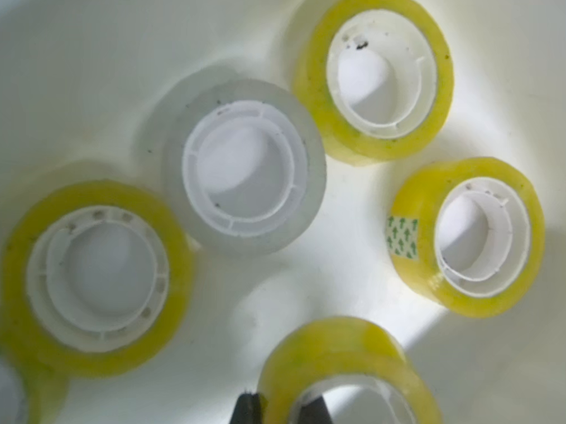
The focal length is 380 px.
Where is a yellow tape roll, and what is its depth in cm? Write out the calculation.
Location: (377, 35)
Opposite edges: (335, 4), (417, 151)
Apparent span = √((417 - 335)² + (151 - 4)²) = 168 px
True span ≈ 4.8 cm
Depth = focal length · true span / apparent span = 380 · 4.8 / 168 = 10.9 cm
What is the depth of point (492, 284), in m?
0.12
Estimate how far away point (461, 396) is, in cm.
13.3
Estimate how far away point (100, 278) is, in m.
0.12
